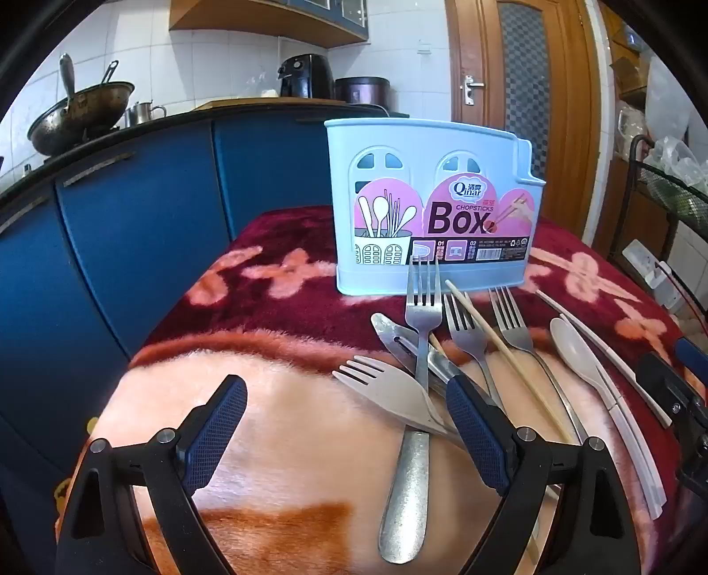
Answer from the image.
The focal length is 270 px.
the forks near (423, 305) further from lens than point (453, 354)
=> Yes.
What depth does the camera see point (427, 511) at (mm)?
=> About 84 millimetres.
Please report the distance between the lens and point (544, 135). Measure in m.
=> 0.954 metres from the camera.
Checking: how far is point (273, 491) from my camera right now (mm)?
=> 95 millimetres or so.
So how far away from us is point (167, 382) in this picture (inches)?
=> Its depth is about 5.5 inches.
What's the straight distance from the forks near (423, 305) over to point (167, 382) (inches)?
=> The distance is about 7.1 inches.
